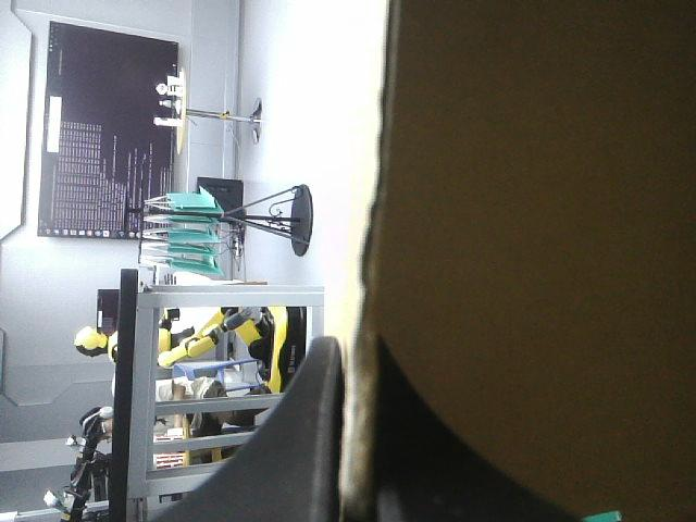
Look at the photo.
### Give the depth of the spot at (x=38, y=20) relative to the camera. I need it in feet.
19.0 ft, roughly.

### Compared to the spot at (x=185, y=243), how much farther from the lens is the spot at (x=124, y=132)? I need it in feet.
It's 5.0 ft deeper.

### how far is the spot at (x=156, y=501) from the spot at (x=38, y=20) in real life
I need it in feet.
That's roughly 18.2 ft.

